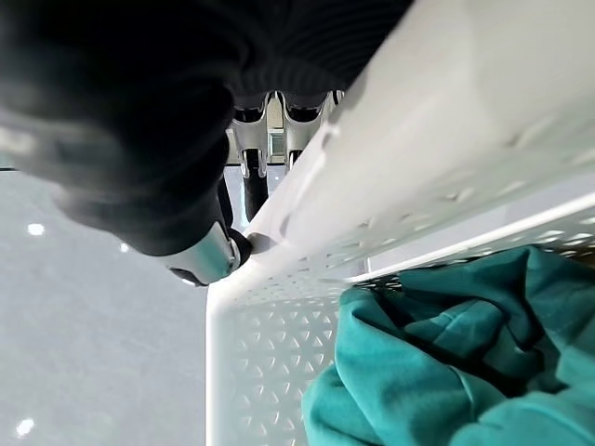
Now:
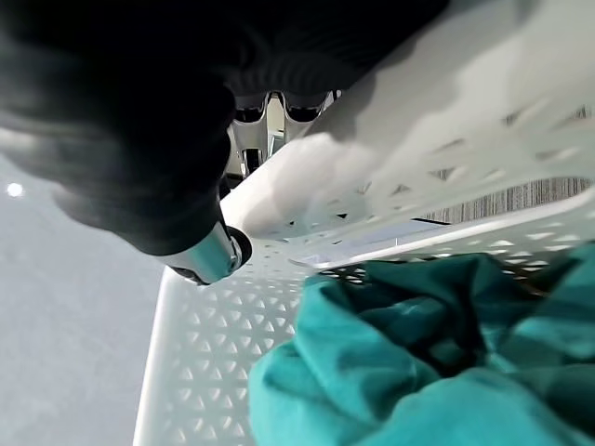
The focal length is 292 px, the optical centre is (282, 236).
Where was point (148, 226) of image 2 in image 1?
on the gripper
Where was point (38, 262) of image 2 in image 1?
[67, 281]
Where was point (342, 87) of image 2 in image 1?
on the gripper
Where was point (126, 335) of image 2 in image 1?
[166, 341]
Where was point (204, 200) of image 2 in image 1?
on the gripper
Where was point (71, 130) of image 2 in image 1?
on the gripper
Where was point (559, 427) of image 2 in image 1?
out of view
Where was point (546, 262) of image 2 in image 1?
out of view
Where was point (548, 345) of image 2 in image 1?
out of view
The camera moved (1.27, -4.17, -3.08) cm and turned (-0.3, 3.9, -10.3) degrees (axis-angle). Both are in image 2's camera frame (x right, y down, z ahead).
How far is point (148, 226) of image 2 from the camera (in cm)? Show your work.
Same point in image 1: it moves with the camera, so can't triangulate
Depth by eye ≈ 6.7 cm
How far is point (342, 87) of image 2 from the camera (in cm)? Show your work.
Same point in image 1: it moves with the camera, so can't triangulate
Depth by eye ≈ 7.0 cm
